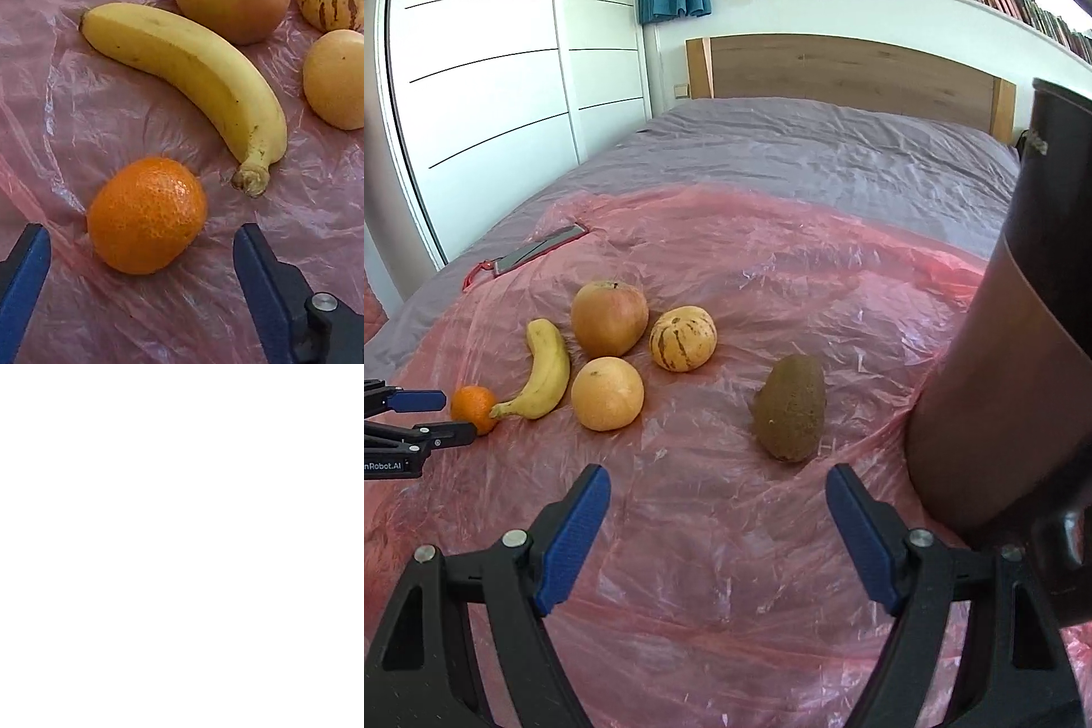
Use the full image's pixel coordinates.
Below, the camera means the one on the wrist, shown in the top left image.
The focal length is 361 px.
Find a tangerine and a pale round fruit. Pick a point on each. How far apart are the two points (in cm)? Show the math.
Tangerine: at (148, 214), depth ≈ 11.6 cm
Pale round fruit: at (347, 79), depth ≈ 15.0 cm
Difference in the image plane ≈ 11.0 cm
Depth difference = 15.0 − 11.6 = 3.4 cm
Total distance = √(difference in the image plane² + depth difference²) = √(11.0² + 3.4²) = 11.5 cm
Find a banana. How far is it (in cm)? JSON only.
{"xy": [195, 71], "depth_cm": 16.0}
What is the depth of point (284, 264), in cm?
8.9
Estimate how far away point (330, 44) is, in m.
0.15
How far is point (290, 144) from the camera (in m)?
0.16
